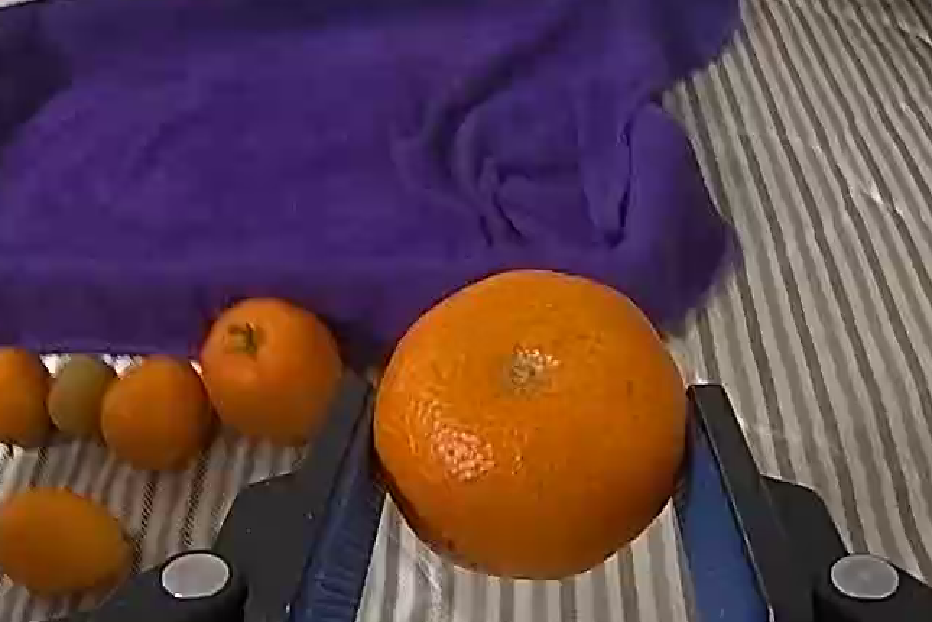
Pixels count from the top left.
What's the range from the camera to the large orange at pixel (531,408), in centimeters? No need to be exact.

It's roughly 10 centimeters from the lens.

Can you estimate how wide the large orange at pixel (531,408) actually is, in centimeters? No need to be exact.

Maybe 4 centimeters.

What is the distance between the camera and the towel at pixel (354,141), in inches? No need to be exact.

About 14 inches.

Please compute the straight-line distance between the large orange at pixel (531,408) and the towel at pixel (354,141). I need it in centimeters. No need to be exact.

Looks like 27 centimeters.

